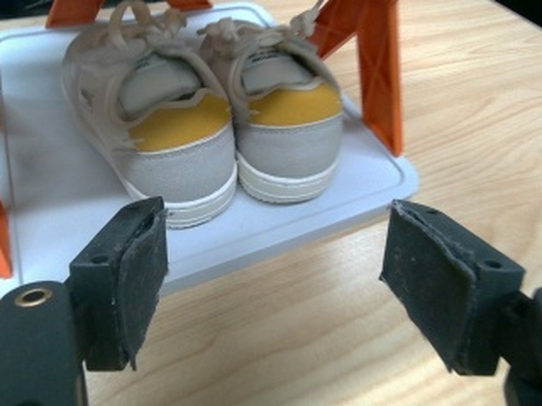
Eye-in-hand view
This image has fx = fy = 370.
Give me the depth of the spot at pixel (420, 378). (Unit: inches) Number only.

6.9

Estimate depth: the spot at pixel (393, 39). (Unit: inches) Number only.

8.9

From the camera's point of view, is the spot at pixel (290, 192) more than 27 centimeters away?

no

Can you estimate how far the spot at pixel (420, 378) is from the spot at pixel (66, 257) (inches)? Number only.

7.0

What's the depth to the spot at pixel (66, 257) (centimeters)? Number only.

17.5

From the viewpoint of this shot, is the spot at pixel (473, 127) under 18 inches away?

yes

